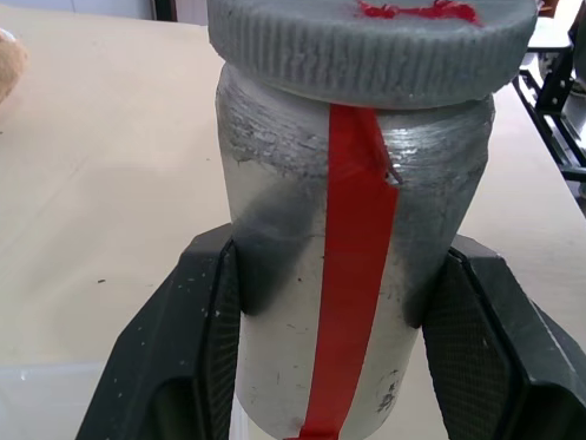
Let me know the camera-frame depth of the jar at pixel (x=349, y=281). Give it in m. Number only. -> 0.073
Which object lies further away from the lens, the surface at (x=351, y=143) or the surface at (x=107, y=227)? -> surface at (x=107, y=227)
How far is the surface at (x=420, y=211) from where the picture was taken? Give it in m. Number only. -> 0.067
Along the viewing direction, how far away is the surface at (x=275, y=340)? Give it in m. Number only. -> 0.088
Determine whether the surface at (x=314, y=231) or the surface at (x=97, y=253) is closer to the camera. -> surface at (x=314, y=231)
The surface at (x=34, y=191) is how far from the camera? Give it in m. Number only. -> 0.352
